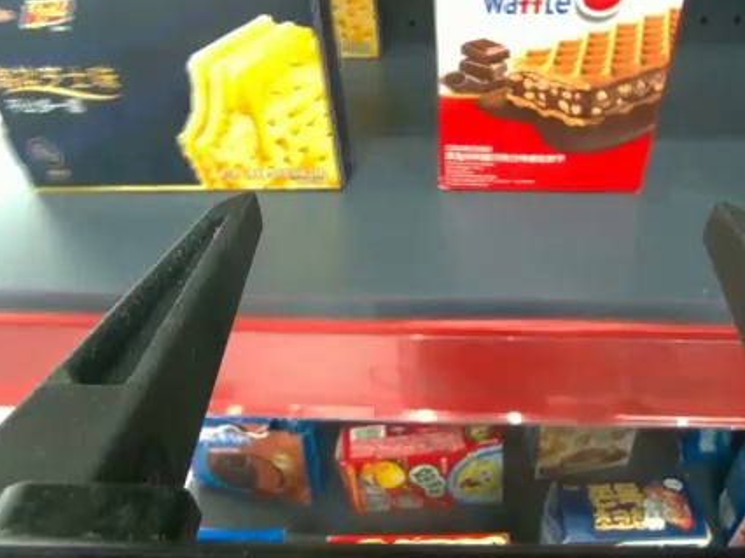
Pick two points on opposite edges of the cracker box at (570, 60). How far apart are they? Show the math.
Real span ≈ 9.5 cm
Edge pixels: (438, 60), (668, 60)
Apparent span = 668 − 438 = 230 px
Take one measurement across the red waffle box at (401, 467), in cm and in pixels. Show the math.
Real span ≈ 15.2 cm
Edge pixels: (341, 467), (501, 467)
Apparent span = 501 − 341 = 160 px
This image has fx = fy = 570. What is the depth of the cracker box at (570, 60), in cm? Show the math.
Depth = focal length × real span / apparent span = 570 × 9.5 / 230 = 23.5 cm
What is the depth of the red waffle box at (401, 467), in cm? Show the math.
Depth = focal length × real span / apparent span = 570 × 15.2 / 160 = 54.1 cm
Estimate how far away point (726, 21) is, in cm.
43.2
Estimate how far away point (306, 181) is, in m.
0.28
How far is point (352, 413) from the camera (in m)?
0.23
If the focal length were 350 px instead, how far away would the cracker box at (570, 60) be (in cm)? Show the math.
Depth = focal length × real span / apparent span = 350 × 9.5 / 230 = 14.5 cm
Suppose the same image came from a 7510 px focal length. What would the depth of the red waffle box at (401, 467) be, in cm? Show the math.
Depth = focal length × real span / apparent span = 7510 × 15.2 / 160 = 713.5 cm
